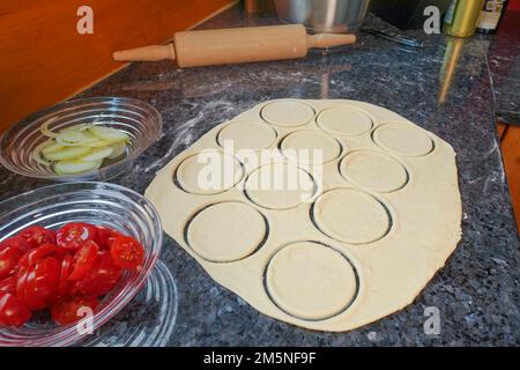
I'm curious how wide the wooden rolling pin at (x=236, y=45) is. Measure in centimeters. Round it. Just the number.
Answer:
6
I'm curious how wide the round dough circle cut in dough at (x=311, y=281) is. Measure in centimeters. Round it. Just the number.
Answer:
9
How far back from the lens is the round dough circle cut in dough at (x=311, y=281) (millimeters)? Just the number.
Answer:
554
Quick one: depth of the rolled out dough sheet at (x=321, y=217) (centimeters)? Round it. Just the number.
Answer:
62
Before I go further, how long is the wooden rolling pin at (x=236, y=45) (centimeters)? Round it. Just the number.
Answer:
41
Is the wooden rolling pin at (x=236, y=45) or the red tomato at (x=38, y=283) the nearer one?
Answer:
red tomato
